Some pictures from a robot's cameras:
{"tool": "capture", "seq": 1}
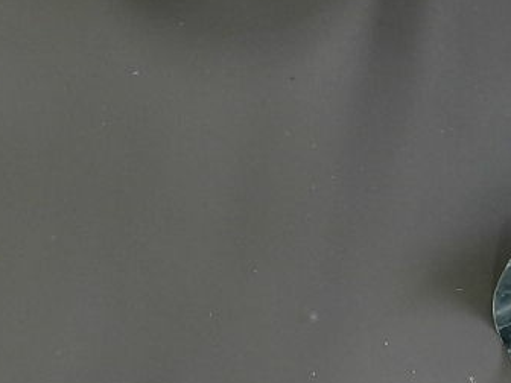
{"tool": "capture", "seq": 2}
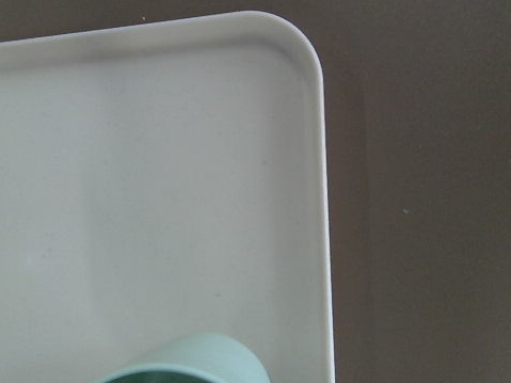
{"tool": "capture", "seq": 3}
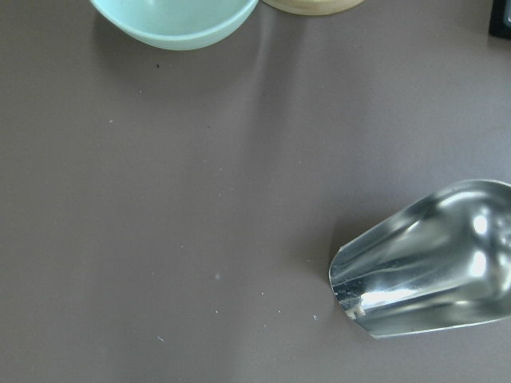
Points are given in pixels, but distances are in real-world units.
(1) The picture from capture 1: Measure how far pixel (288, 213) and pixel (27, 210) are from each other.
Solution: Around 12.8cm
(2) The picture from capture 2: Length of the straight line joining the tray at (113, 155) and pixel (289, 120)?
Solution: Around 8.9cm
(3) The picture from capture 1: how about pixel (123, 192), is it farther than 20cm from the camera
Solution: Yes
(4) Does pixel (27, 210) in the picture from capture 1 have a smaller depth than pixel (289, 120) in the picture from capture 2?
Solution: No
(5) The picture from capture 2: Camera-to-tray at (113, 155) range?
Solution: Around 24.3cm
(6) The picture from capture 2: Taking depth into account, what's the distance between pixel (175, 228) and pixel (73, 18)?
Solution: Around 12.0cm
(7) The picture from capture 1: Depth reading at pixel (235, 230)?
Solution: Around 34.7cm
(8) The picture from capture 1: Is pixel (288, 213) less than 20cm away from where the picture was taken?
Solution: No
